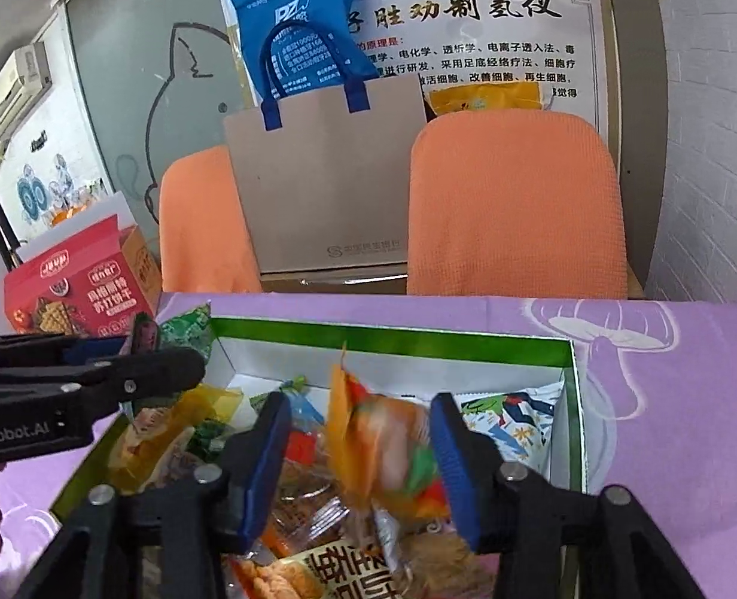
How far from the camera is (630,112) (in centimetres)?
62.7

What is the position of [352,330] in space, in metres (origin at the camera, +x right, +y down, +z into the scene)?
(-0.011, 0.020, 0.246)

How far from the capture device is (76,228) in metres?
0.391

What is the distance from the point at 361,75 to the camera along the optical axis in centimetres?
62.4

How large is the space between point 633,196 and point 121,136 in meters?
1.735

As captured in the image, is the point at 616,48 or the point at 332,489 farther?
the point at 616,48

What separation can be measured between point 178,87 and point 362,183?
2.655ft

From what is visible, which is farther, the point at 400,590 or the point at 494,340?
the point at 494,340

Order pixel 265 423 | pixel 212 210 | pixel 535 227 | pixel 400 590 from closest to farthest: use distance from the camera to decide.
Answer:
1. pixel 265 423
2. pixel 400 590
3. pixel 535 227
4. pixel 212 210

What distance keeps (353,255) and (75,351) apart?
665mm

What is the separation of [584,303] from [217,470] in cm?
34.6

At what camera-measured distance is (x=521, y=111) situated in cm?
49.9

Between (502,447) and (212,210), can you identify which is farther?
(212,210)

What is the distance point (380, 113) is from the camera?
620 mm

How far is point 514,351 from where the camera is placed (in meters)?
0.210

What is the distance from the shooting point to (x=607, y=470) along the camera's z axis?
0.181 m

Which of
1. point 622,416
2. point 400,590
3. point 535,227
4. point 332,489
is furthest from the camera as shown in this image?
point 535,227

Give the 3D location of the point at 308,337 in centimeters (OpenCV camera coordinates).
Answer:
(-4.3, 2.7, 26.2)

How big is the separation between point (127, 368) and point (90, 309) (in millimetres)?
397

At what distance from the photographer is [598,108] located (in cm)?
66.7

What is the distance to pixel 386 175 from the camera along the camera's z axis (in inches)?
26.68

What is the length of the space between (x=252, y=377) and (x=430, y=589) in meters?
0.245

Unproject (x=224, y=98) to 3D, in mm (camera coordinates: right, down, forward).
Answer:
(-434, -618, 942)
